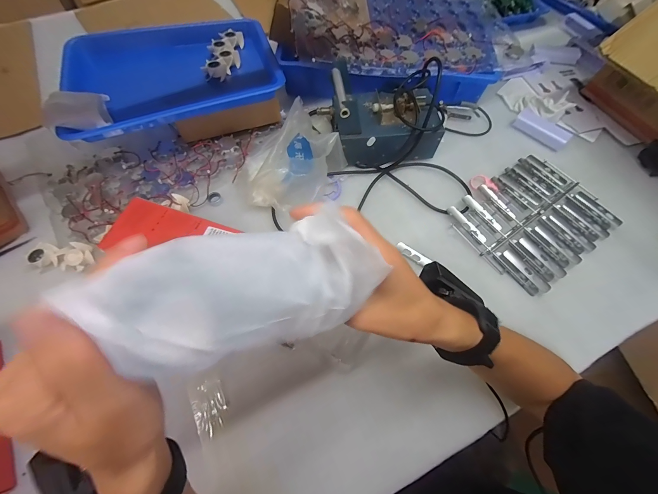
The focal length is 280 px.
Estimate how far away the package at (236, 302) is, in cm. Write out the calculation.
Opposite edges: (90, 335), (374, 247)
Actual size ≈ 15.9 cm
Size in the image = √((374 − 90)² + (335 − 247)²) = 297 px
Distance from the camera = focal length × actual size / size in the image = 280 × 15.9 / 297 = 15.0 cm
